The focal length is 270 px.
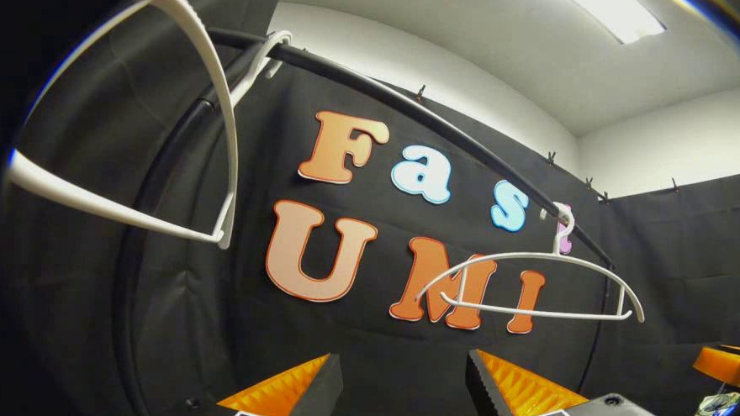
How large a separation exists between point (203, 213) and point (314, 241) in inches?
15.26

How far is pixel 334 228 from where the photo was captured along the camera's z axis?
0.834 m

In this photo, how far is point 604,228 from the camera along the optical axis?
3.401 feet

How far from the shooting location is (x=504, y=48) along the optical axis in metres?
1.577

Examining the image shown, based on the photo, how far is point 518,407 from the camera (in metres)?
0.066

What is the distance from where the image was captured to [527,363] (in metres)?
0.761

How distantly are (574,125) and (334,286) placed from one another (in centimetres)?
280.5

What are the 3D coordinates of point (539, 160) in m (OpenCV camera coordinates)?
(0.771, -0.270, 1.052)

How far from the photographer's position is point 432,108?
106.3 cm

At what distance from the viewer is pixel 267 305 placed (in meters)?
0.729

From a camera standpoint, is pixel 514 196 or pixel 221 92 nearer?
pixel 221 92

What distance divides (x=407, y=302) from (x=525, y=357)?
0.583m

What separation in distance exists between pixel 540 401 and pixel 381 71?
5.602 ft

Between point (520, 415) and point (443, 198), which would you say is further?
point (443, 198)

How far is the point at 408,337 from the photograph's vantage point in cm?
74.6

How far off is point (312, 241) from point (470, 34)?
79.36 inches

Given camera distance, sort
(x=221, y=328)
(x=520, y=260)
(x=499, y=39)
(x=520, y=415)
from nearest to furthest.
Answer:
(x=520, y=415) < (x=221, y=328) < (x=520, y=260) < (x=499, y=39)

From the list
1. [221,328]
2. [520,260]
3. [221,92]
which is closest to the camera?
[221,92]

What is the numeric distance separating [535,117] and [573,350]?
204.2 cm

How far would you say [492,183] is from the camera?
972 millimetres

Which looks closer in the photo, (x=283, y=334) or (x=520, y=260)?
(x=283, y=334)

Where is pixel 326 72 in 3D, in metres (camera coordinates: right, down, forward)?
(-0.044, -0.144, 0.220)

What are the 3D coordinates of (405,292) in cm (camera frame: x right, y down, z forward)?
(10.8, 30.1, 79.6)
